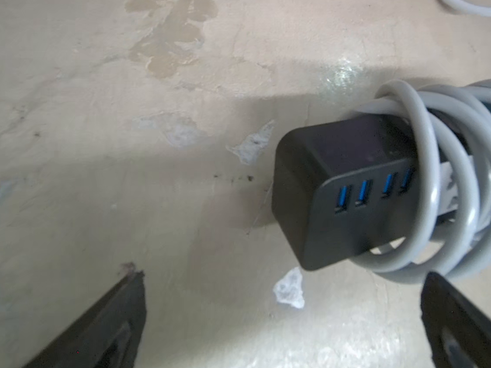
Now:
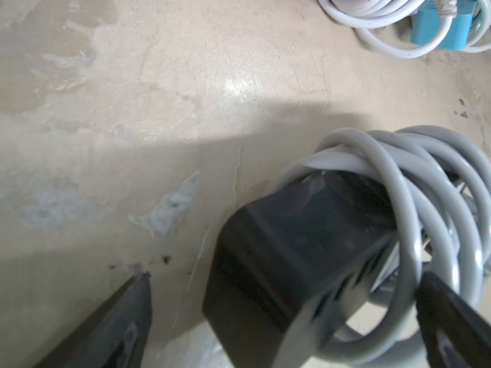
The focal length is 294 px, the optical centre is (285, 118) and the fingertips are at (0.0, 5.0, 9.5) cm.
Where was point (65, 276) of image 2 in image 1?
[190, 176]
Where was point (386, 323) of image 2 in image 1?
[407, 237]
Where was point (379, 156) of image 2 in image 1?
[409, 98]
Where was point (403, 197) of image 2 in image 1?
[423, 128]
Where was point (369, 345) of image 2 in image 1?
[394, 255]
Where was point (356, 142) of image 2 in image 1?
[395, 90]
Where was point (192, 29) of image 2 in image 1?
[270, 14]
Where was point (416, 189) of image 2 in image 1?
[442, 124]
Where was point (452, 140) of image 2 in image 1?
out of view
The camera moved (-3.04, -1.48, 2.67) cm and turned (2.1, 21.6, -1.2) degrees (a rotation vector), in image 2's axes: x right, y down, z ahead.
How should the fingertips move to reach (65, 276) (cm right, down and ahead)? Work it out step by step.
Same point in image 1: (190, 176)
Lens distortion: small
With the camera's turn undone = (190, 176) rotated by (-2.1, -21.6, 1.2) degrees = (39, 199)
Disparity in y = 199 - 276 = -77 px
Pixels from centre = 199 - 118 = 81 px
Depth = (focal length * move down - pixels from centre * move ahead) / disparity = (294 * (-1.48) - 81 * 2.67) / (-77) = (-435.12 - 216.27) / (-77) = -651.39 / (-77) = 8.5 cm
Right of the camera ≈ -6.3 cm
Down from the camera ≈ 4.3 cm
From the fingertips = (right, down, depth) - fingertips = (-6.3, 4.3, 8.5) - (0.0, 5.0, 9.5) = (-6.3, -0.7, -1.0) cm
Between the fingers? no
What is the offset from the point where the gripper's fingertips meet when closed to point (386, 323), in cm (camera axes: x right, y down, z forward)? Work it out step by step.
Same point in image 1: (407, 237)
Lens distortion: small
With the camera's turn undone = (407, 237) rotated by (-2.1, -21.6, 1.2) degrees = (288, 241)
Disparity in x = 288 - 386 = -98 px
Pixels from centre = 288 - 285 = 3 px
Depth = (focal length * move right - pixels from centre * move ahead) / disparity = (294 * (-3.04) - 3 * 2.67) / (-98) = (-893.76 - 8.01) / (-98) = -901.77 / (-98) = 9.2 cm
Right of the camera ≈ 3.2 cm
Down from the camera ≈ 6.0 cm
From the fingertips = (right, down, depth) - fingertips = (3.2, 6.0, 9.2) - (0.0, 5.0, 9.5) = (3.2, 1.0, -0.3) cm
Between the fingers? maybe
